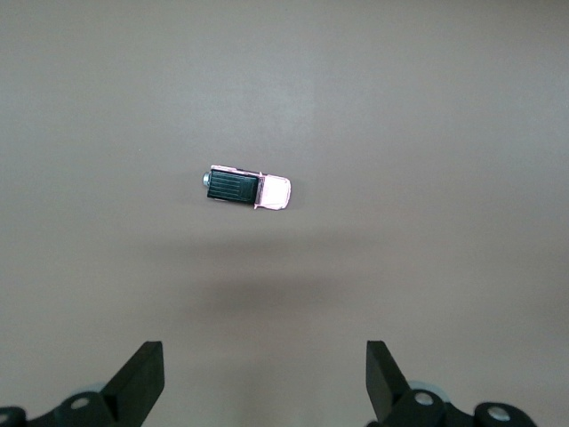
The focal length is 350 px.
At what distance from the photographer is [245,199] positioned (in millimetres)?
498

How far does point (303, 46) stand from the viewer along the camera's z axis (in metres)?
0.519

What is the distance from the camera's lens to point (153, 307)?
571mm

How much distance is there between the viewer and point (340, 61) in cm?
52.5

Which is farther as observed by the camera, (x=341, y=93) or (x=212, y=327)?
(x=212, y=327)

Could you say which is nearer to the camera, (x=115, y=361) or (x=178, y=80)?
(x=178, y=80)

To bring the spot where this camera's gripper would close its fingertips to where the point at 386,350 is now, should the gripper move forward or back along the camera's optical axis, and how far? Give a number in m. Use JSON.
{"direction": "back", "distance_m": 0.029}

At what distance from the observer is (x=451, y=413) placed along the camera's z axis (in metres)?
0.102

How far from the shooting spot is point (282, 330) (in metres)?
0.591

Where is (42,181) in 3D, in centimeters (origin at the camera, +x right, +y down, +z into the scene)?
(-38.0, -5.5, 52.9)

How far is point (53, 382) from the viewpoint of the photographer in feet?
1.910

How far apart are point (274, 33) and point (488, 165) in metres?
0.402

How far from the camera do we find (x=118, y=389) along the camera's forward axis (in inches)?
4.51

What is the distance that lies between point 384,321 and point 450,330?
122 mm

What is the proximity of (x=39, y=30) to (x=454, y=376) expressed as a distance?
878mm

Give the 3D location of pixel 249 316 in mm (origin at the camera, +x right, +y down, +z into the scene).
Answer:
(-64, 167, 583)

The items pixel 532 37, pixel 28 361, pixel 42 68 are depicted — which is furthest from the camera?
pixel 28 361

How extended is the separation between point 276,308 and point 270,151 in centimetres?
26.0

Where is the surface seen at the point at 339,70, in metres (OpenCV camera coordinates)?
(0.080, -0.225, 0.527)

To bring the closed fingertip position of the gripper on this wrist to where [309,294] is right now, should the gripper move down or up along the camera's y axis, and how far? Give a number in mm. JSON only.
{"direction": "down", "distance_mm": 67}

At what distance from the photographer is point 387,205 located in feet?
1.855

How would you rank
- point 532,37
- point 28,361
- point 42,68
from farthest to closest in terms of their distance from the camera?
point 28,361, point 532,37, point 42,68

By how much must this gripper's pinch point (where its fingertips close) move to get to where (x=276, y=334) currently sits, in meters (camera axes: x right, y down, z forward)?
(-0.009, 0.138, 0.427)

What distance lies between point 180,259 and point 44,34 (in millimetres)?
384

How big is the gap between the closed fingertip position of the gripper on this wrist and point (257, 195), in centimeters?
35.1

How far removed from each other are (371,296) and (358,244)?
96mm

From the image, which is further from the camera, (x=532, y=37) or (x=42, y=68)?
(x=532, y=37)
